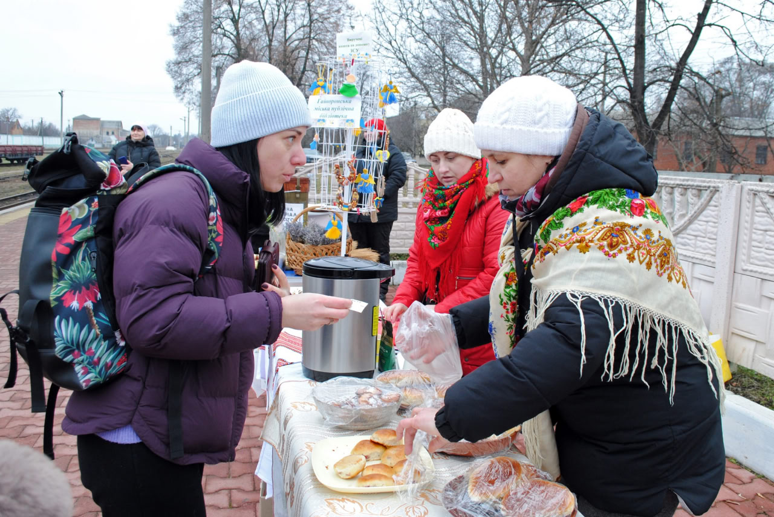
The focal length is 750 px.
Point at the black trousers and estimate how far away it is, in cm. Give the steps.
Location: (138, 481)
Edges: (78, 461), (204, 502)
Apparent span = sqrt((204 - 78)^2 + (502 - 461)^2) = 133 px
True span ≈ 31.1 cm
Depth = focal length * true span / apparent span = 750 * 31.1 / 133 = 175.4 cm
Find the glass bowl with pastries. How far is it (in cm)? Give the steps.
Location: (356, 403)
Edges: (312, 397), (400, 406)
Apparent span = sqrt((400 - 312)^2 + (406 - 397)^2) = 88 px
True span ≈ 24.0 cm
Depth = focal length * true span / apparent span = 750 * 24.0 / 88 = 204.5 cm
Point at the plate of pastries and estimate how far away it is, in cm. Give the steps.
Location: (367, 463)
Edges: (312, 459), (433, 467)
Apparent span = sqrt((433 - 312)^2 + (467 - 459)^2) = 121 px
True span ≈ 29.0 cm
Depth = focal length * true span / apparent span = 750 * 29.0 / 121 = 179.8 cm
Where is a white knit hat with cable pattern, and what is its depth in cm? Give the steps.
Location: (526, 118)
Edges: (473, 127), (577, 107)
Apparent span = sqrt((577 - 473)^2 + (127 - 107)^2) = 106 px
True span ≈ 23.9 cm
Depth = focal length * true span / apparent span = 750 * 23.9 / 106 = 169.1 cm
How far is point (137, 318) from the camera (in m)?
1.62
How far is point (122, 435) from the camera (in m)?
1.74
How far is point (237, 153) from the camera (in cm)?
193.9
